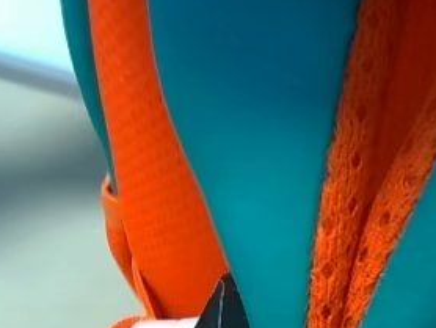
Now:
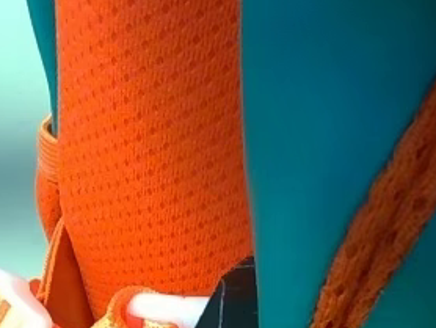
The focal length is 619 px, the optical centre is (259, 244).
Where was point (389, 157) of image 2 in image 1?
moved
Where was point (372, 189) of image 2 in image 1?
moved
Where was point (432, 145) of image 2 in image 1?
on the gripper
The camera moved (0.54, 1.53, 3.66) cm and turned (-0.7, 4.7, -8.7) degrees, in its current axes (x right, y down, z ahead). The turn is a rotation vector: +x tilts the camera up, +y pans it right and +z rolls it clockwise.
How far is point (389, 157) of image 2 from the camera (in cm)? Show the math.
In image 1: it moved, so can't triangulate
Estimated depth ≈ 6.3 cm
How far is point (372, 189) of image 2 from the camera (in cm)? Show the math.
In image 1: it moved, so can't triangulate
Estimated depth ≈ 6.5 cm
